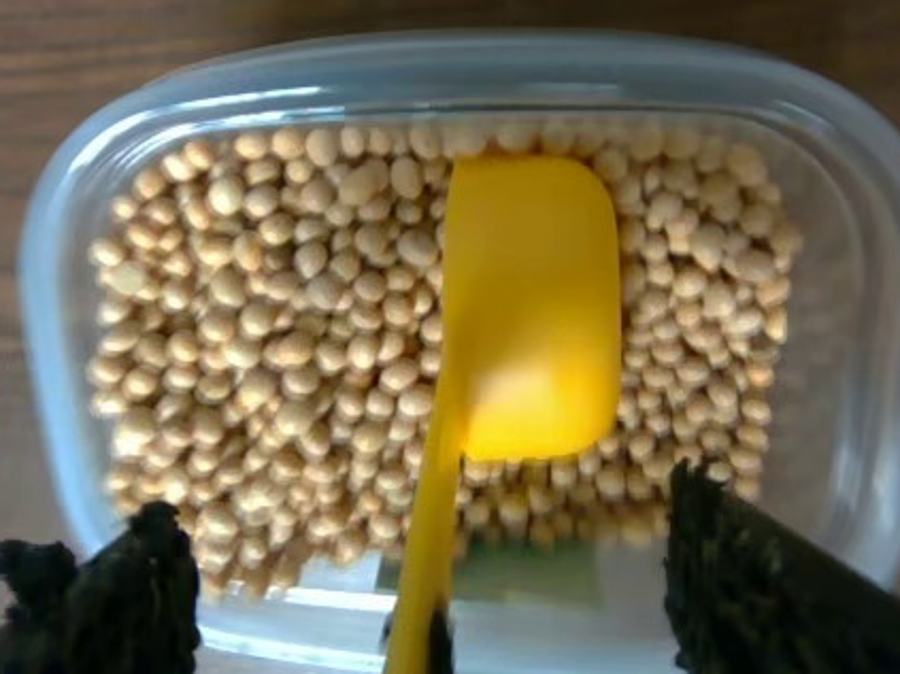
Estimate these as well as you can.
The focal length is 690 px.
you're the gripper. is the stiff yellow scoop less than 0.02 m from your fingertips? Reply YES or NO. Answer: NO
